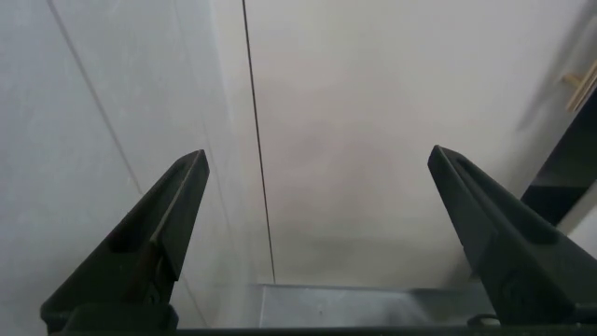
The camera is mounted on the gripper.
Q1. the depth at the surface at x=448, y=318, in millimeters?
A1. 717 mm

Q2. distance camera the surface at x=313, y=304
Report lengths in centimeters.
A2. 73.4 cm

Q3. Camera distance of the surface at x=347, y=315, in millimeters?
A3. 716 mm

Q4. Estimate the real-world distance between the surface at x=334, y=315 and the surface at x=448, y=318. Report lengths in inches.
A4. 10.7 in

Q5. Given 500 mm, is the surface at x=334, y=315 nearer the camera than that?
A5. nope

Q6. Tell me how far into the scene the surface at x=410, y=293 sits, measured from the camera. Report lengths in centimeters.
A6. 76.1 cm

